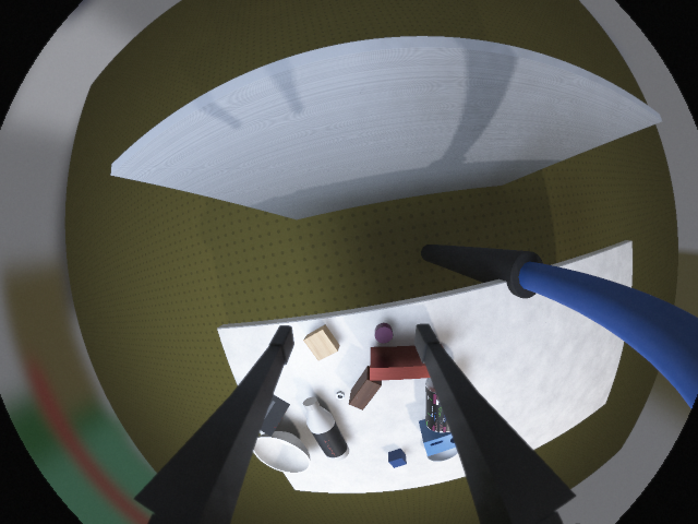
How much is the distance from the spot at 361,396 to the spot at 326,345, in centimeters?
approximately 11 centimetres

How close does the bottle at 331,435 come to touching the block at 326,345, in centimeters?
approximately 9 centimetres

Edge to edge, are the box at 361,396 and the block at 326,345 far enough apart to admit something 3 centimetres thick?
yep

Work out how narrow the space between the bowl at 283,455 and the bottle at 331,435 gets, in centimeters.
approximately 3 centimetres

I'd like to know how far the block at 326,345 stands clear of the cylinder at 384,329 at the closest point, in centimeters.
approximately 7 centimetres

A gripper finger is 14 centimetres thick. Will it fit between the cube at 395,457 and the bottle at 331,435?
nope

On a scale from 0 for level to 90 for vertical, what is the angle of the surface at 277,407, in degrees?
approximately 50°

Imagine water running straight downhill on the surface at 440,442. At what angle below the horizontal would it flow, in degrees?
approximately 5°

